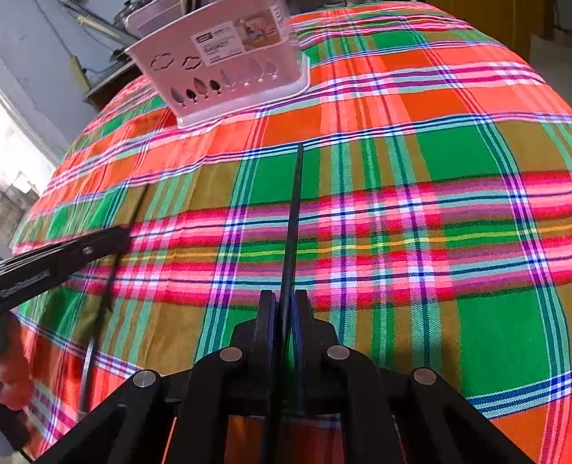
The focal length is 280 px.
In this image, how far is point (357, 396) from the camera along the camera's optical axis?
0.062 meters

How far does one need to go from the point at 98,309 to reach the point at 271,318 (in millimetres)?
155

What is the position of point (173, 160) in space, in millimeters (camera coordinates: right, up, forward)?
(-103, 66, 235)

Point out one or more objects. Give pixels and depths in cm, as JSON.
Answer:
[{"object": "tablecloth", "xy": [419, 205], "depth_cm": 13.2}, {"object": "paper label", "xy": [233, 41], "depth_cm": 19.0}]

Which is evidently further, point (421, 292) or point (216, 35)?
point (216, 35)

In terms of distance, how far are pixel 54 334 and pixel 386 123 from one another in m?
0.320

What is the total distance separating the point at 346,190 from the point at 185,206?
0.114 metres

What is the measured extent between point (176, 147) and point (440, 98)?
0.770ft

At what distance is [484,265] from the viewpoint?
10.5 cm

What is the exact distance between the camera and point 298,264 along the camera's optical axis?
0.458 ft

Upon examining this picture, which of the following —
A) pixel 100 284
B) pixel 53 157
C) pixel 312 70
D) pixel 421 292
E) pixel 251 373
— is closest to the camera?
pixel 251 373

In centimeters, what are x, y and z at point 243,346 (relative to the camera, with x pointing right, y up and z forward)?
(-1.4, -3.8, 8.6)

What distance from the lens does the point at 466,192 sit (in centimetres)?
12.5

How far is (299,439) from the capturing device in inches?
3.62

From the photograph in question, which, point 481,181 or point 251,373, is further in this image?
point 481,181

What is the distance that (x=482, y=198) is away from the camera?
0.120m

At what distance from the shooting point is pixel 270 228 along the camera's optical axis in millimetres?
158

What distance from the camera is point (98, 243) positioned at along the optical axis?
0.535ft
